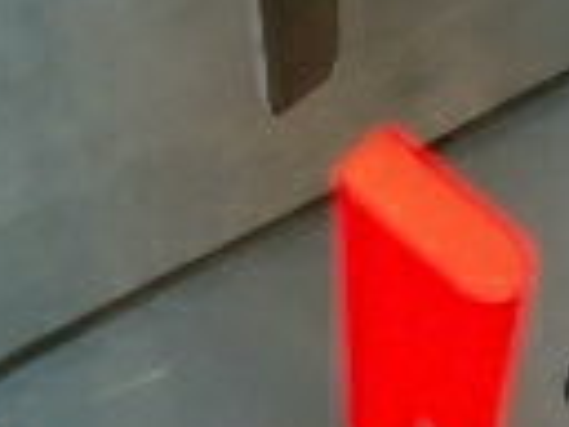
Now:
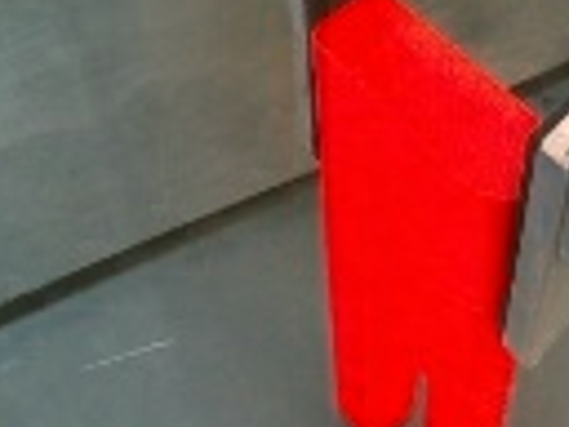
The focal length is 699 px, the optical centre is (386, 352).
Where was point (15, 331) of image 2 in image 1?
[32, 371]
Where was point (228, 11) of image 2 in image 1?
[206, 84]
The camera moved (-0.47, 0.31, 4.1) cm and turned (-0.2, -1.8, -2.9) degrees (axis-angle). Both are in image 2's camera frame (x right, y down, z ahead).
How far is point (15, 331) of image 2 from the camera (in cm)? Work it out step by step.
Same point in image 1: (32, 371)
Lens distortion: small
Without the rotation = (32, 371) rotated by (0.2, 1.8, 2.9) degrees = (59, 351)
Parallax in x = 59 - 15 = 44 px
Pixels from centre = 59 - 386 = -327 px
Depth = (focal length * move right - pixels from centre * move ahead) / parallax = (699 * (-0.47) - (-327) * 4.1) / 44 = (-328.53 - (-1340.7)) / 44 = 1012.17 / 44 = 23.0 cm
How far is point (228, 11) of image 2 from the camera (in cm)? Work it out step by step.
Same point in image 1: (206, 84)
Lens distortion: small, but non-square pixels can throw off triangulation
Depth by eye ~ 23.8 cm
